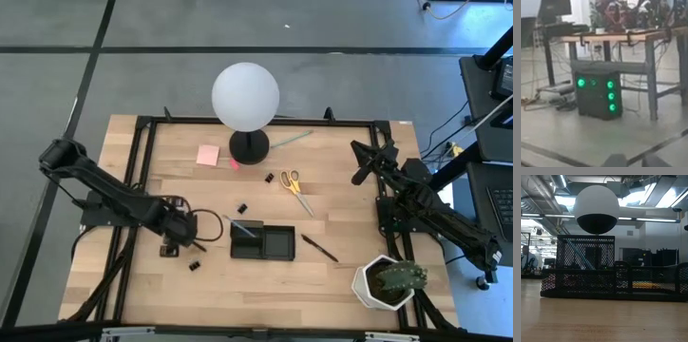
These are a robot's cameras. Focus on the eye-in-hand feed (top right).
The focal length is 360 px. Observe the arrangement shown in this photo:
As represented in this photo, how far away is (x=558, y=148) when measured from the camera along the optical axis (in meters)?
3.050

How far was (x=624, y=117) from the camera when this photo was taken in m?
3.748

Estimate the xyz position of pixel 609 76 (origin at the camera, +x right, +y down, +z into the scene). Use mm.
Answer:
(50, -66, 3627)

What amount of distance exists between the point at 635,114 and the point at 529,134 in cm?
113.2

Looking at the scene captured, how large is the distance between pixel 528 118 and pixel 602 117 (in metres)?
0.941

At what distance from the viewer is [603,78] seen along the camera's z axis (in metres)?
3.635

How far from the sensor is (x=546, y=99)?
15.410 ft

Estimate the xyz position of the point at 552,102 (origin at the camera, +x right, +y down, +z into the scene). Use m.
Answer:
(-0.675, 0.255, 4.598)

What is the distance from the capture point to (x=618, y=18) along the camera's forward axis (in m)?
3.738

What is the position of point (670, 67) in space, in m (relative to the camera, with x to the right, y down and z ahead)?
(0.891, -0.205, 4.811)

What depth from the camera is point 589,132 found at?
3.388 m

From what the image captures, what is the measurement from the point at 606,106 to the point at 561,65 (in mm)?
2238

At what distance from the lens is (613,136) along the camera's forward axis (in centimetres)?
322.8

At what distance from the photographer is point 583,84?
3.840 meters

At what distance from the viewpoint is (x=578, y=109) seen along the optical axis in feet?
12.996
